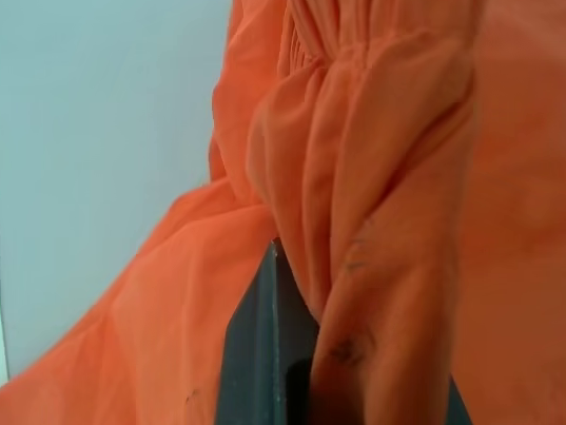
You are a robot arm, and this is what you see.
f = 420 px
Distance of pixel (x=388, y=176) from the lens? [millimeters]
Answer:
62 mm.
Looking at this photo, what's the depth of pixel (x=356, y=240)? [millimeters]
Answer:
62 mm.
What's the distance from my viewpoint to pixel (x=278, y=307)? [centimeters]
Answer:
6.7 cm.
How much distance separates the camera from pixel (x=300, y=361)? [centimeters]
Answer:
6.2 cm.
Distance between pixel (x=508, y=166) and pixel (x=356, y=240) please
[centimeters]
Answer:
12.4 cm.
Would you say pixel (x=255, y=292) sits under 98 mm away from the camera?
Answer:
Yes.
